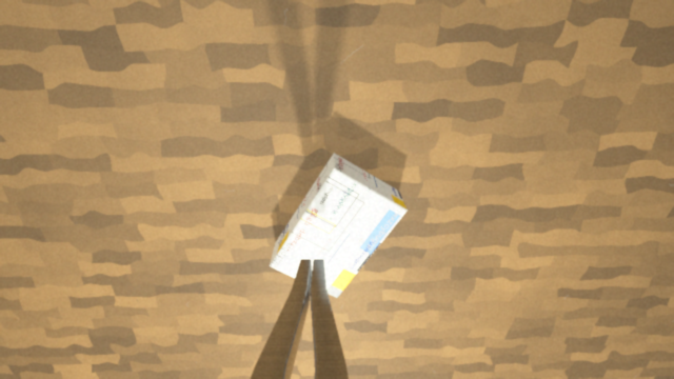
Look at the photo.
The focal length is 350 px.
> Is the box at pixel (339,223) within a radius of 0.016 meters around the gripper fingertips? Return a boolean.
False
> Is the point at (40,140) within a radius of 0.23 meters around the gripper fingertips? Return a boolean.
True
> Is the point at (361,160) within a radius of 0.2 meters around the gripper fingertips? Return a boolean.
True
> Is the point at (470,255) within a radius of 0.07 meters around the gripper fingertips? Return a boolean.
False
